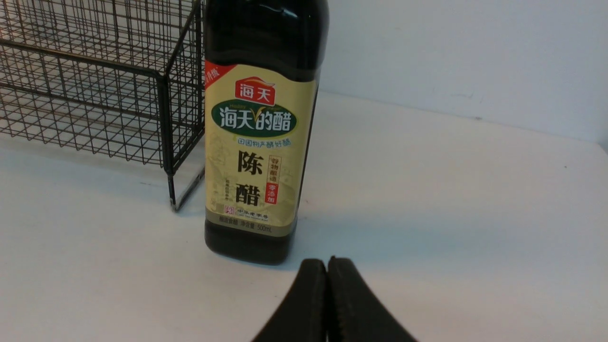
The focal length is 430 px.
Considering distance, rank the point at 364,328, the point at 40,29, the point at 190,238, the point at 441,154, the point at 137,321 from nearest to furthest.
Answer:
the point at 364,328, the point at 137,321, the point at 190,238, the point at 441,154, the point at 40,29

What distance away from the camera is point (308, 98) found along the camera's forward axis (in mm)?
239

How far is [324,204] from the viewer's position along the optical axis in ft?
1.280

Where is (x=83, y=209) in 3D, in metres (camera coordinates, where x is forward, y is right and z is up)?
(0.355, -0.188, -0.025)

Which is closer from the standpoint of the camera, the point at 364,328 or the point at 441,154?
the point at 364,328

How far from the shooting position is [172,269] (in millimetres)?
314

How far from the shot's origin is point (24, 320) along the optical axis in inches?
10.55

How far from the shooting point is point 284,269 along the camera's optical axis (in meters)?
0.325

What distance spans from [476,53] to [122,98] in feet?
1.374

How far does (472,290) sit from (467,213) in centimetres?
9.6

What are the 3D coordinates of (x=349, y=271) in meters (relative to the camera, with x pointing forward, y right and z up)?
(0.103, 0.009, -0.022)

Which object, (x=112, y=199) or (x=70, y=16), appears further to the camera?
(x=70, y=16)

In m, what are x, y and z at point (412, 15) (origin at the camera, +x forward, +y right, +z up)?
(0.506, 0.116, 0.191)

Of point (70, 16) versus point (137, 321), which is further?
point (70, 16)

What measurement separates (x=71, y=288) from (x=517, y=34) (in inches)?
19.80

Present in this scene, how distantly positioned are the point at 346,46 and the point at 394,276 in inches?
12.71

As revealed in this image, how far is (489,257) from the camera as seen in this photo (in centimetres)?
35.7

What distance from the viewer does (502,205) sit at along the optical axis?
41.8cm

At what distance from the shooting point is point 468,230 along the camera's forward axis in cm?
38.2

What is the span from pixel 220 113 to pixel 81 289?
15.8 cm

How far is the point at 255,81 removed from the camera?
231mm

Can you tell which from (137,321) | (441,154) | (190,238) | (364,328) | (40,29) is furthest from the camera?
(40,29)

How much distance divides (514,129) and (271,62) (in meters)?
0.435
